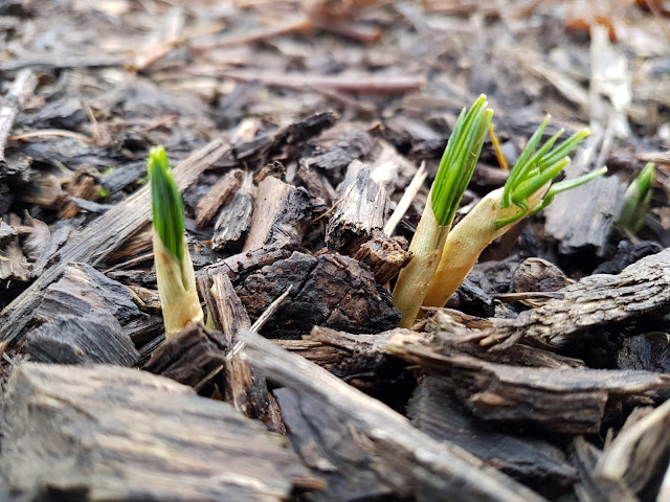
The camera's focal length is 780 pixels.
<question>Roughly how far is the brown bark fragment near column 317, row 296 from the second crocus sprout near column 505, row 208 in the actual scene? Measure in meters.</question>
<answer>Around 0.038 meters.</answer>
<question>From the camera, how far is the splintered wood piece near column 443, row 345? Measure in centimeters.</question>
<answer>Around 13.0 centimeters.</answer>
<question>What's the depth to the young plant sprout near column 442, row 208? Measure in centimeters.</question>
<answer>Around 14.2 centimeters.</answer>
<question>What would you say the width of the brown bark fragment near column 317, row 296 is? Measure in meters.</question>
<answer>Around 0.015 meters.</answer>
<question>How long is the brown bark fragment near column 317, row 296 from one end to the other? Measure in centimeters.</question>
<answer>Around 2.9 centimeters.</answer>
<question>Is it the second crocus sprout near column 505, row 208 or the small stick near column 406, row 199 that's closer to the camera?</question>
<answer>The second crocus sprout.</answer>
